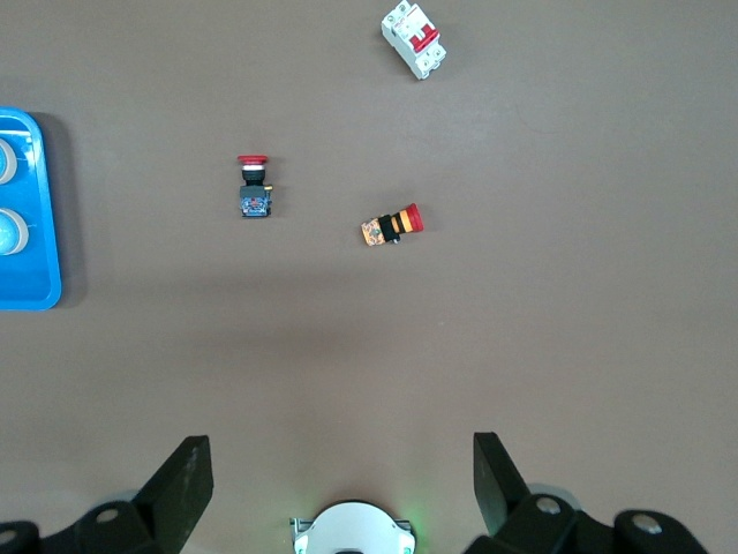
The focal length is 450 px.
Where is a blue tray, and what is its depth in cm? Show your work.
Location: (29, 271)
Endpoints: (30, 117), (30, 309)
Apparent span = 309 - 117 = 192 px
Real span ≈ 25.3 cm
Distance from the camera = focal length * real span / apparent span = 450 * 25.3 / 192 = 59.3 cm
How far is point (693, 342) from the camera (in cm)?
62.9
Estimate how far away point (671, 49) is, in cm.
55.2
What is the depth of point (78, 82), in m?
0.572
